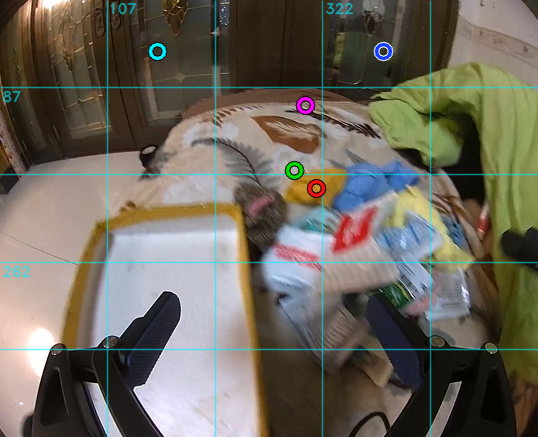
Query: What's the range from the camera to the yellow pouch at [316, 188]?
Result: 25.5 centimeters.
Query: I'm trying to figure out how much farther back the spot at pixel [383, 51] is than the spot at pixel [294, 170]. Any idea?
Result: 34.8 centimeters.
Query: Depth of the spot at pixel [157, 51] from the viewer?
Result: 75.9 centimeters.
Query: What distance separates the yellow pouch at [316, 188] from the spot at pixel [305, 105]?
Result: 35.5 centimeters.
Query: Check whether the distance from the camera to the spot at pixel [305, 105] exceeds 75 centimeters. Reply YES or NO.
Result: NO.
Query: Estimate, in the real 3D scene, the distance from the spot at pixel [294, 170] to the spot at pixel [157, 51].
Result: 103.1 centimeters.
